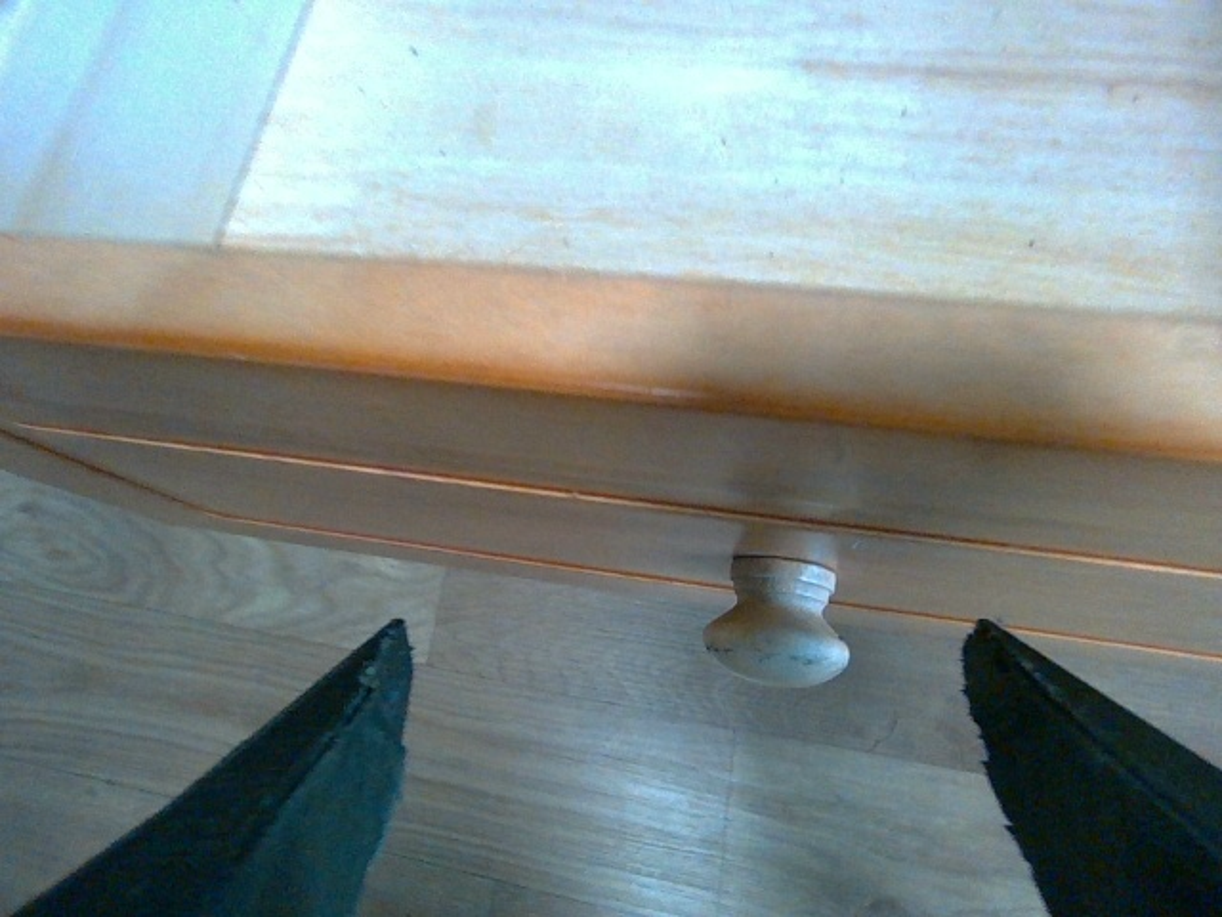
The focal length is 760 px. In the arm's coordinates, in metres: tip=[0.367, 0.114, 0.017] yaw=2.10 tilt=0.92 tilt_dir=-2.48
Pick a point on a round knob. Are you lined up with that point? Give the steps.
Round knob: at (778, 619)
Where the gripper would land if it went straight down: (726, 742)
Gap right in the picture ≈ 0.015 m
Gap up in the picture ≈ 0.006 m
Picture right, in the arm's axes = (cos(yaw), sin(yaw)) = (cos(2.10), sin(2.10)) = (-0.505, 0.863)
Picture up, in the arm's axes = (-sin(yaw), cos(yaw)) = (-0.863, -0.505)
Move = gap right × picture right + gap up × picture up = 0.015 × (-0.505, 0.863) + 0.006 × (-0.863, -0.505) = (-0.013, 0.010) m
Goal = tip + move = (0.367, 0.114) + (-0.013, 0.010) = (0.354, 0.124) m
Length of the move = √((-0.013)² + 0.010²) = 0.016 m
Lined up (within 0.02 m)? 0.016 < 0.02, so yes
